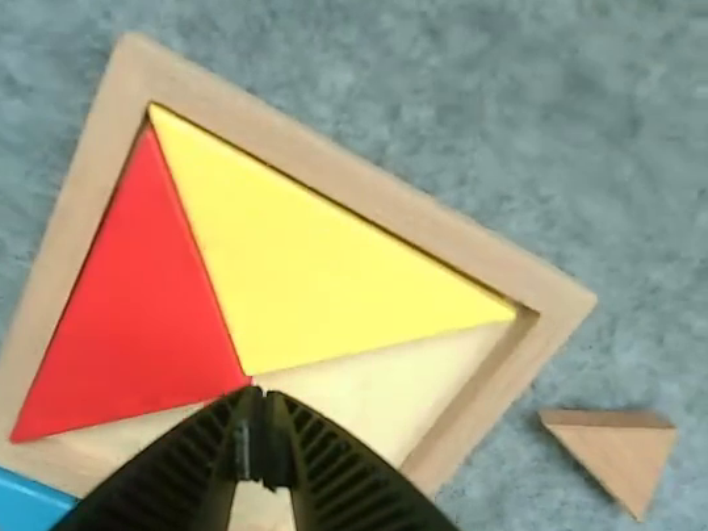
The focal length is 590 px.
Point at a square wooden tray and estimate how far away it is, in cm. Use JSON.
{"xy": [66, 245], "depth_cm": 13.5}
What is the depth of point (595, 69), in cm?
12.7
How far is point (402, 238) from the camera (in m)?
0.136
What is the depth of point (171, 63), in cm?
11.8
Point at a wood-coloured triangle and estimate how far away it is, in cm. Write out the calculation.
Pixel: (615, 452)
Edges: (585, 469), (645, 410)
Apparent size = √((645 - 585)² + (469 - 410)²) = 84 px
True size ≈ 2.3 cm
Depth = focal length · true size / apparent size = 590 · 2.3 / 84 = 16.2 cm
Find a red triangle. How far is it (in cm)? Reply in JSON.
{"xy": [138, 313], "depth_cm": 14.3}
